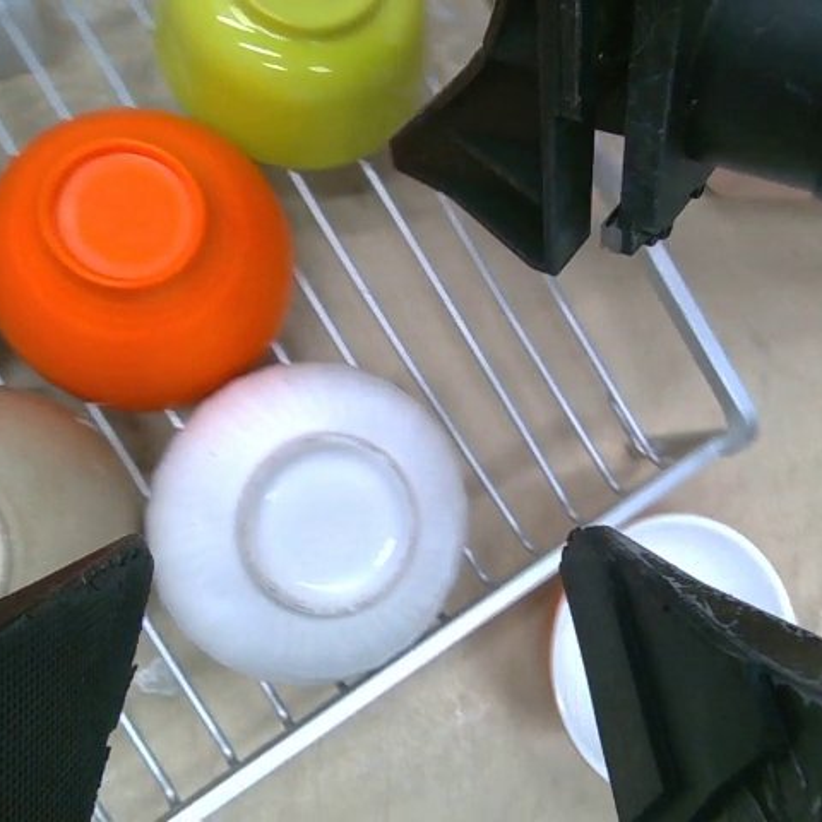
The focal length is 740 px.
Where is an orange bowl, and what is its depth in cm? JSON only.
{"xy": [137, 257], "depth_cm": 22.4}
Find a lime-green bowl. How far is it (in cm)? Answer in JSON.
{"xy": [293, 72], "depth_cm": 25.7}
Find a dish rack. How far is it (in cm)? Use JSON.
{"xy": [535, 360], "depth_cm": 36.0}
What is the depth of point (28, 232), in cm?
22.7
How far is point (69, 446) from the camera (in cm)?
23.2
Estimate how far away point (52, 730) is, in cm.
10.1
